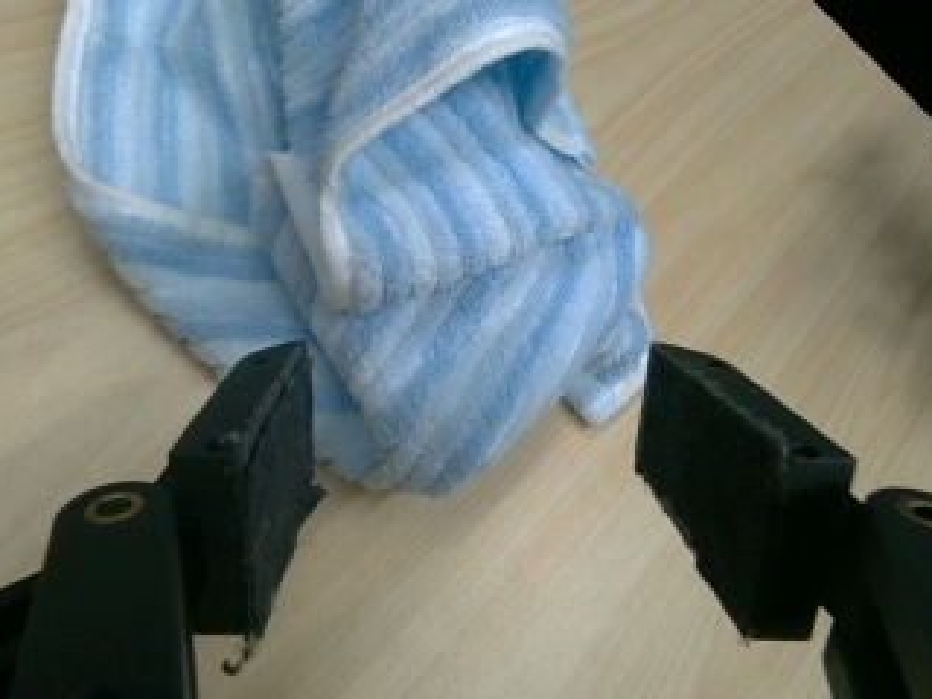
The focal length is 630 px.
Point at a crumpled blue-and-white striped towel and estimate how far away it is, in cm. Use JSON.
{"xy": [417, 246], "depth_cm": 13.3}
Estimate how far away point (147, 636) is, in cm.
5.1
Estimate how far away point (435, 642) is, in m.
0.16
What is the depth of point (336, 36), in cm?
16.1
